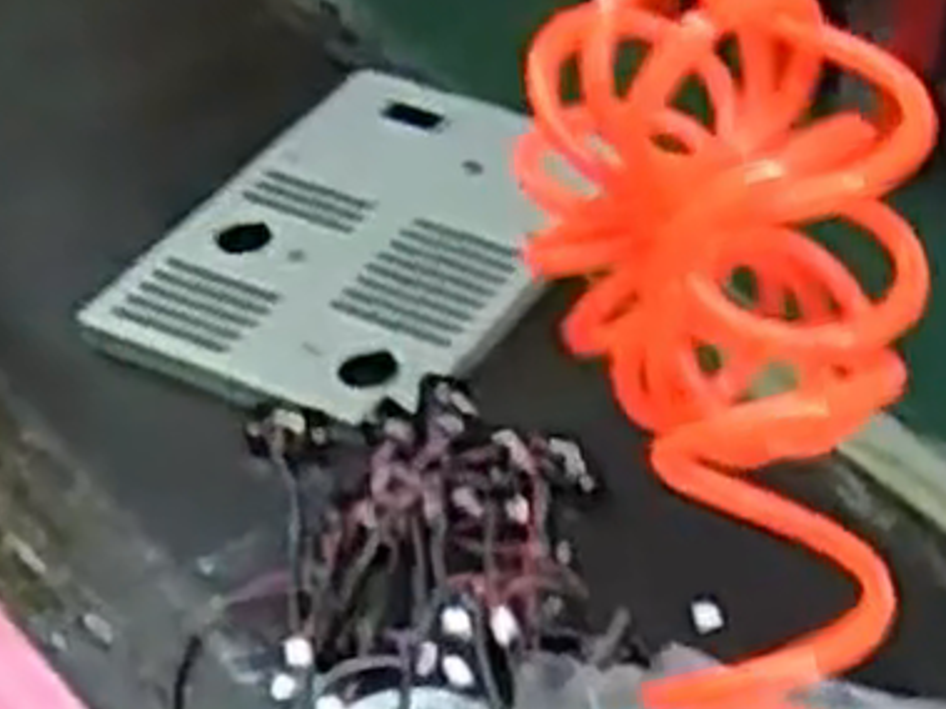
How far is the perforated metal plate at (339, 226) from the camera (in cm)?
101.7
